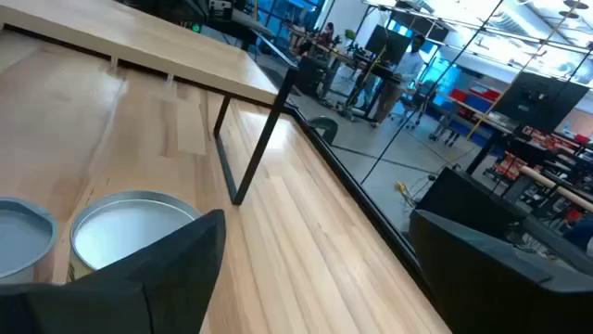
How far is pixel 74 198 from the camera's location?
27.8 cm

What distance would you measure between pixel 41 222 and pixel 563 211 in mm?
2978

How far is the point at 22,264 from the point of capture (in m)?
0.160

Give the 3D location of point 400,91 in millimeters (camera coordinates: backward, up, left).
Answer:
(-3769, 972, -1343)

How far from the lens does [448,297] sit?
0.086m

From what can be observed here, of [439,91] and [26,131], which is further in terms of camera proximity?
[439,91]

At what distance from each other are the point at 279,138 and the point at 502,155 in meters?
2.761

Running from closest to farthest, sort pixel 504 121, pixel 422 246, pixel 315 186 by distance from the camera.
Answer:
pixel 422 246 → pixel 315 186 → pixel 504 121

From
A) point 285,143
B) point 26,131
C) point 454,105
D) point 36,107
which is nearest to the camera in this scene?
point 26,131

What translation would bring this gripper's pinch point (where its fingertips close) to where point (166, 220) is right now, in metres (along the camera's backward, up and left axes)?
(-0.069, -0.012, 0.086)

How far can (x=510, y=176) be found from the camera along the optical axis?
2535 millimetres

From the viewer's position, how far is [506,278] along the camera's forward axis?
0.215 ft

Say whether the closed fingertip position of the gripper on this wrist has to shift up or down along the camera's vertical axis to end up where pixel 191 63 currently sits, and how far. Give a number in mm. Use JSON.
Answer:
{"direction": "up", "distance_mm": 116}

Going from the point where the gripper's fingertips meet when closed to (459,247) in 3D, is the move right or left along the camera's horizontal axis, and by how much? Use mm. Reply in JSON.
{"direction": "right", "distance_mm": 34}

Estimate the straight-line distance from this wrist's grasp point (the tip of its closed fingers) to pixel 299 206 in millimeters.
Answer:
327

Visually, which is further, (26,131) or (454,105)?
(454,105)

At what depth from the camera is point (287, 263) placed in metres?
0.323

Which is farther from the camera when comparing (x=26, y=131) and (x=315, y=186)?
(x=315, y=186)

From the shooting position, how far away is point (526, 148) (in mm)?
2483

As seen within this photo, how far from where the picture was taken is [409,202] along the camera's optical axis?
8.789 ft

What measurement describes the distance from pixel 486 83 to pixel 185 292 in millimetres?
4173

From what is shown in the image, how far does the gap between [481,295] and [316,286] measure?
10.13 inches

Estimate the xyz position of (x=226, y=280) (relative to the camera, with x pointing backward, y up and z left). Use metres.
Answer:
(-0.272, -0.101, 0.061)

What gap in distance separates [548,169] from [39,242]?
3139mm

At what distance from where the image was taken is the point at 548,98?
86.83 inches

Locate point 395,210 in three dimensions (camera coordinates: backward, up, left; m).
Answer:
(-2.494, -0.341, -0.841)

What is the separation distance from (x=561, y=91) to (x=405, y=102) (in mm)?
1820
